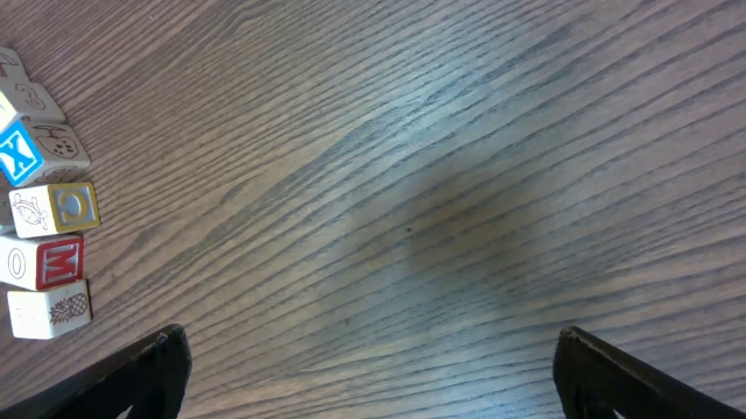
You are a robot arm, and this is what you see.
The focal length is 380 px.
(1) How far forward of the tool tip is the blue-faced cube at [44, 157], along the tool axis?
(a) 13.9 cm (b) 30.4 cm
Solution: a
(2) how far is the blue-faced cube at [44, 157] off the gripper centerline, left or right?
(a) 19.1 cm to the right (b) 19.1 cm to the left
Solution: b
